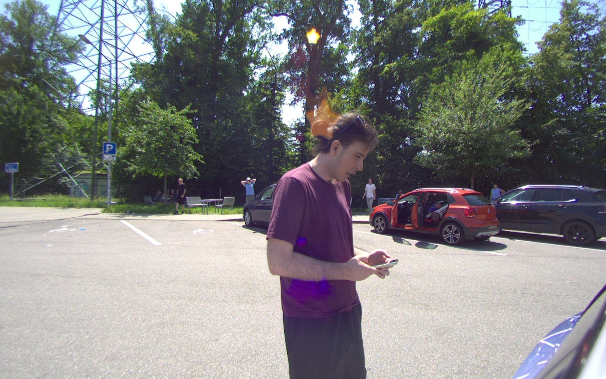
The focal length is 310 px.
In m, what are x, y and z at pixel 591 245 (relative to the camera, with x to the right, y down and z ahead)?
(7.61, 1.50, 8.14)

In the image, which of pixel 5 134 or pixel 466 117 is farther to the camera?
pixel 5 134

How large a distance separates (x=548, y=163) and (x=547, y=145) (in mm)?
1859

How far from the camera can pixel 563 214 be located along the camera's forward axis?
870cm

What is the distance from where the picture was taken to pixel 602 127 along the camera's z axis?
19272 millimetres

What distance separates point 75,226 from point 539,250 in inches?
561

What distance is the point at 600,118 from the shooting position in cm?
2184

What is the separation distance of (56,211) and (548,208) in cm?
2150

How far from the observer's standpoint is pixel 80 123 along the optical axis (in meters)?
54.6

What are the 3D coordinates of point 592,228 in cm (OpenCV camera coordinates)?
(763, 106, 815)

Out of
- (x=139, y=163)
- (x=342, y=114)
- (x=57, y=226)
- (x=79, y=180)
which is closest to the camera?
(x=342, y=114)

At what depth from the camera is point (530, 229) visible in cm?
930

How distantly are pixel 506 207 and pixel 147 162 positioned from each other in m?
17.3

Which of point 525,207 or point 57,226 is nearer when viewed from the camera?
point 525,207

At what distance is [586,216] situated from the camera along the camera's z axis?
27.2ft

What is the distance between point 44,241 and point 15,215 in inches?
362

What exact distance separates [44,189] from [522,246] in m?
54.5

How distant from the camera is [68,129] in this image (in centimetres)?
5342

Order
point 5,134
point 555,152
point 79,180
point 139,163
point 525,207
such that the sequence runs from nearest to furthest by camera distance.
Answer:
point 525,207 < point 139,163 < point 555,152 < point 5,134 < point 79,180

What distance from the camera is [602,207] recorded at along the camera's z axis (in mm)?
8101

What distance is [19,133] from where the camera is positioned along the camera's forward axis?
2682cm

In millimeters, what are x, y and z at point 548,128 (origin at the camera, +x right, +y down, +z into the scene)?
(16795, -3728, 21096)

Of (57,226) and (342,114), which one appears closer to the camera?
(342,114)
